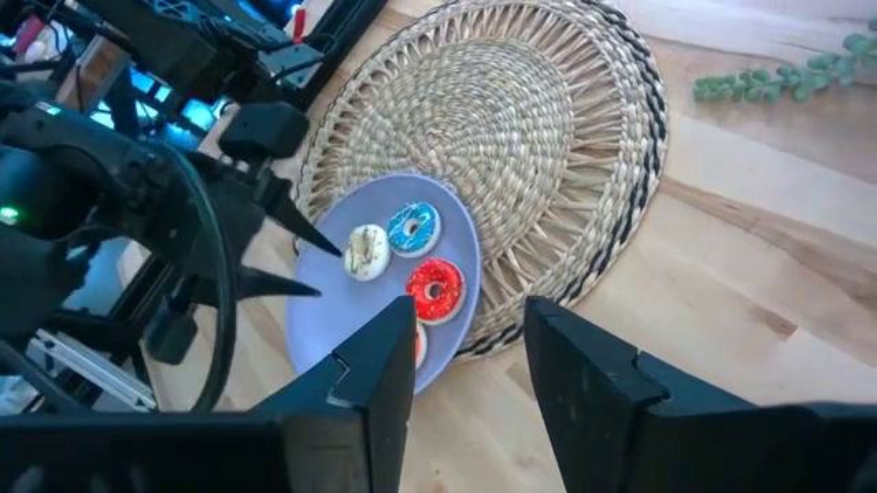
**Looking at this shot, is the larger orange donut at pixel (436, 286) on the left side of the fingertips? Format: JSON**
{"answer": true}

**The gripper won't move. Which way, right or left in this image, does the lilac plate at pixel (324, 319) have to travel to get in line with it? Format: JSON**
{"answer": "right"}

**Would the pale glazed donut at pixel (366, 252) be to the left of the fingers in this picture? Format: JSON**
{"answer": true}

